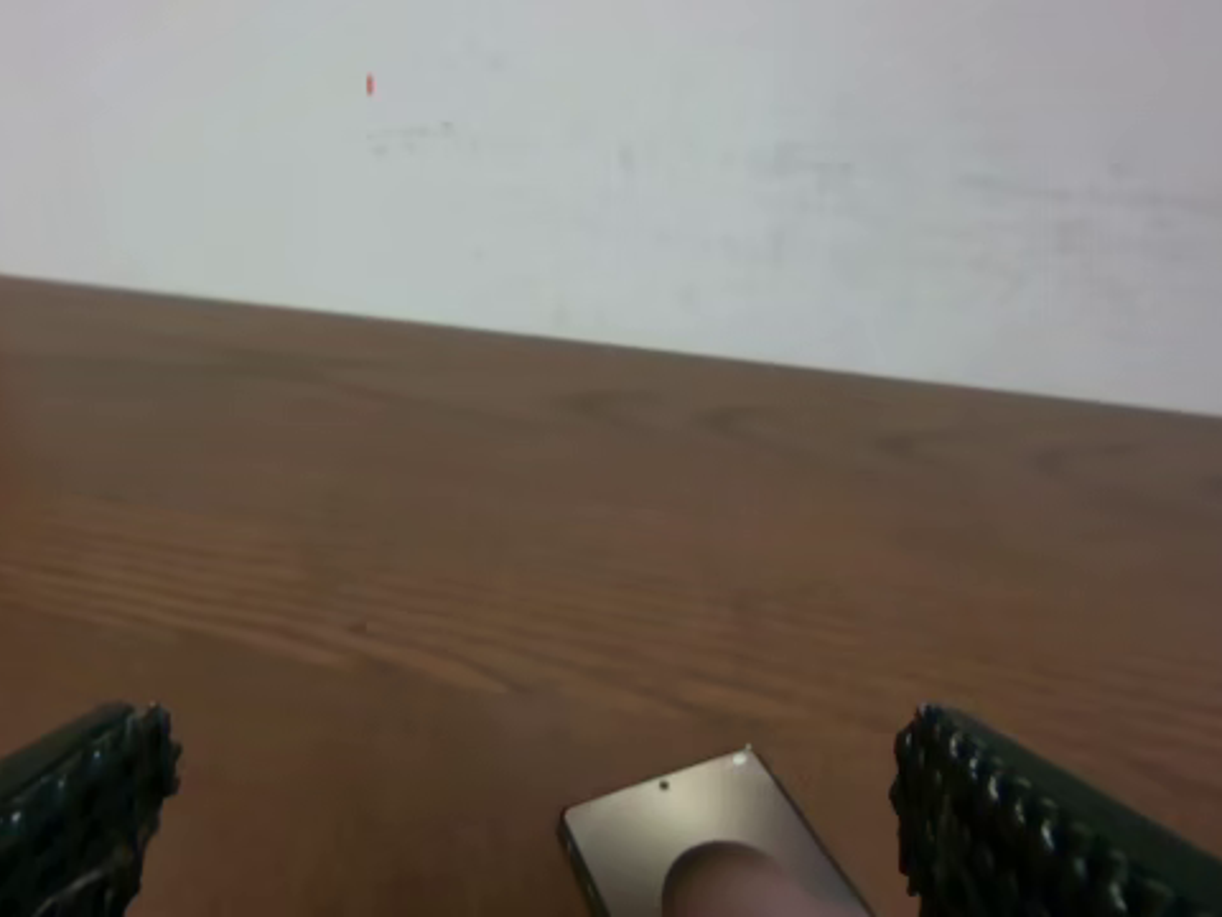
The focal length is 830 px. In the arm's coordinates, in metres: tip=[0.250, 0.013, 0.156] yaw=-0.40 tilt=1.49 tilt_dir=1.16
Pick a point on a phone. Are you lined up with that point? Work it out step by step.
Phone: pixel (691, 844)
Where the gripper would land if it went straight down: below the picture
Error right in the picture ≈ 0.062 m
Error up in the picture ≈ 0.099 m
Picture right, in the arm's axes = (cos(yaw), sin(yaw)) = (cos(-0.40), sin(-0.40)) = (0.921, -0.389)
Picture up, in the arm's axes = (-sin(yaw), cos(yaw)) = (0.389, 0.921)
Move = error right * picture right + error up * picture up = 0.062 * (0.921, -0.389) + 0.099 * (0.389, 0.921) = (0.096, 0.067) m
New position = tip + move = (0.250, 0.013) + (0.096, 0.067) = (0.346, 0.080) m
Distance to move = sqrt(0.096^2 + 0.067^2) = 0.117 m
Lined up (within 0.02 m)? 0.117 >= 0.02, so no
